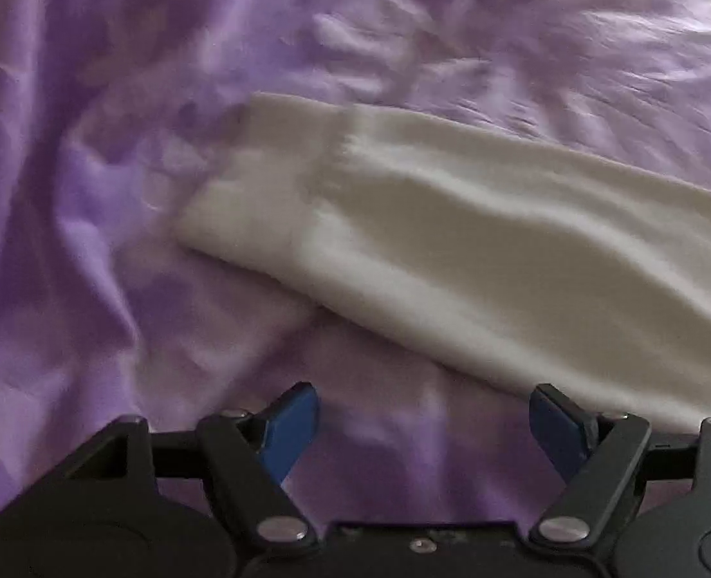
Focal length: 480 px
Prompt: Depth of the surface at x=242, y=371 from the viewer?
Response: 20.9cm

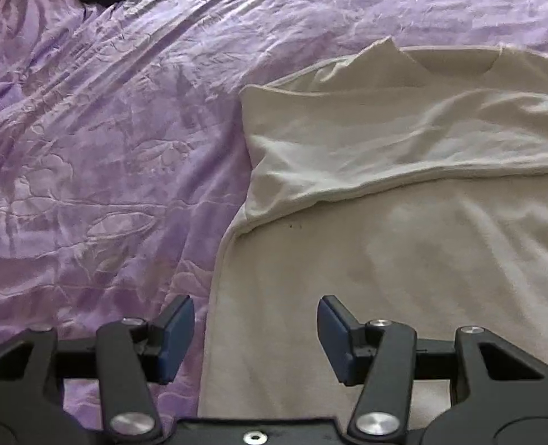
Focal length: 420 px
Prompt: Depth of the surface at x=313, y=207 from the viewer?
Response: 36.7cm

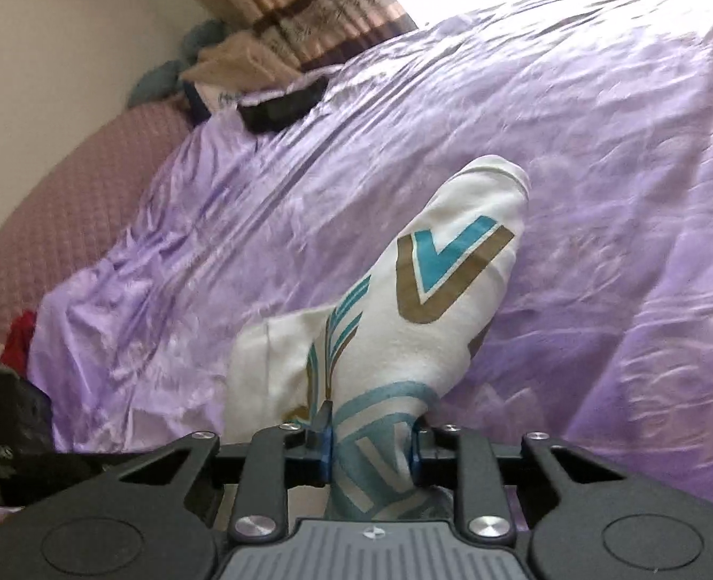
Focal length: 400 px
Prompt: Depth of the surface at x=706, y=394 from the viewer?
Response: 13.2cm

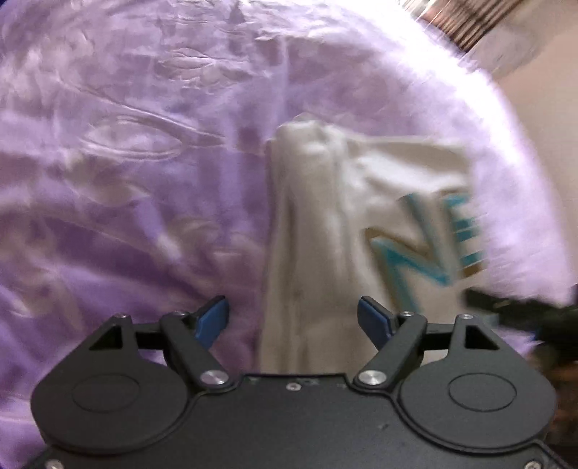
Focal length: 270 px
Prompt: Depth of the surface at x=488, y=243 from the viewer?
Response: 33.6cm

